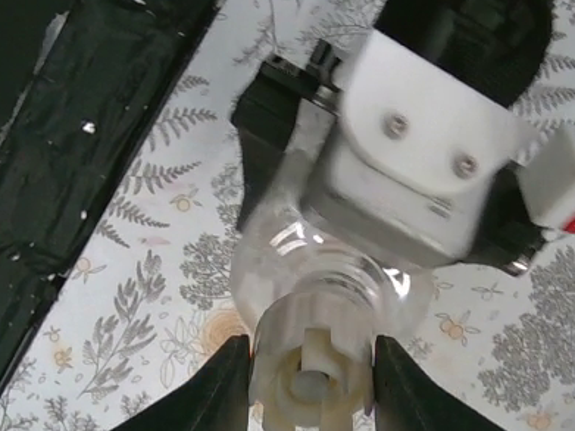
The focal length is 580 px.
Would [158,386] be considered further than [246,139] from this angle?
Yes

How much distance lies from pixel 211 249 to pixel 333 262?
0.698 feet

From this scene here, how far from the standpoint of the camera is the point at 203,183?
1.174ft

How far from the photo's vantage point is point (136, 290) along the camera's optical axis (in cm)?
36.6

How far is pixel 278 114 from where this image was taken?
19.5 centimetres

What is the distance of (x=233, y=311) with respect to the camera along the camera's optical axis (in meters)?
0.367

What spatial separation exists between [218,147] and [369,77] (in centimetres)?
22.6

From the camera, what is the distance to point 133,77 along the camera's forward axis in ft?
1.155

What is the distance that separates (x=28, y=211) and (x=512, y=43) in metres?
0.292

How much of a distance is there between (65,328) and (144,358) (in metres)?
0.053

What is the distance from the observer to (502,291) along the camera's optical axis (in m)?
0.369

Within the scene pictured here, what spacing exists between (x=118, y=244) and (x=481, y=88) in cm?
24.3

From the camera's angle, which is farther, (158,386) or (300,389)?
(158,386)

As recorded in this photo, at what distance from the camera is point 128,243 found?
0.362m

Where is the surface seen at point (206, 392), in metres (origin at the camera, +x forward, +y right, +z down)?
(0.100, -0.014, 0.031)

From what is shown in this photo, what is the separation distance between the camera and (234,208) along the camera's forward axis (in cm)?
36.0

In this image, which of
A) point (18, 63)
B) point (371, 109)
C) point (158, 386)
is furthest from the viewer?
point (158, 386)

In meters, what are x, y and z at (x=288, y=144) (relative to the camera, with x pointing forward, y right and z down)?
(0.193, 0.001, -0.023)

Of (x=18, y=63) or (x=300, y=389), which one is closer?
(x=300, y=389)

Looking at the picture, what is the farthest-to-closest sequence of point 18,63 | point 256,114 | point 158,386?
point 158,386
point 18,63
point 256,114

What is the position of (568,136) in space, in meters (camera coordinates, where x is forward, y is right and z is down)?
(0.127, 0.062, -0.018)

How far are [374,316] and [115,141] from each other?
0.815ft

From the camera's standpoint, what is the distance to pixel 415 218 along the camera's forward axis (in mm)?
138
